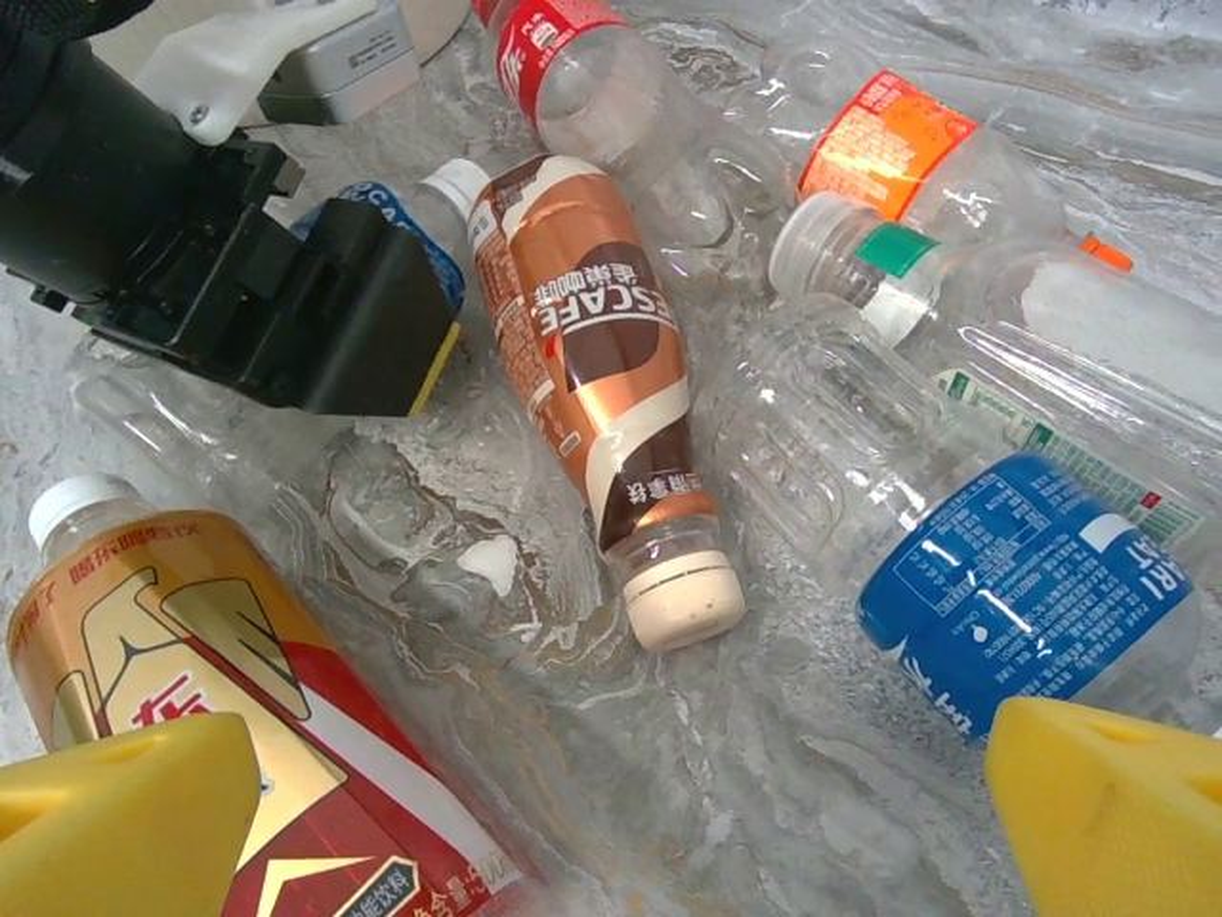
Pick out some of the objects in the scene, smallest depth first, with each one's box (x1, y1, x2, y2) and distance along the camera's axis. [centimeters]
- clear bottle blue label: [859, 453, 1193, 737]; 16.0 cm
- clear plastic bottle: [697, 296, 1201, 736]; 16.4 cm
- clear bottle orange label: [8, 512, 521, 917]; 17.3 cm
- clear plastic bottle: [769, 193, 1222, 575]; 20.8 cm
- clear bottle green label: [855, 222, 938, 277]; 23.8 cm
- clear plastic bottle: [474, 0, 794, 285]; 25.7 cm
- clear bottle orange label: [800, 71, 978, 220]; 26.3 cm
- clear plastic bottle: [726, 34, 1132, 269]; 26.8 cm

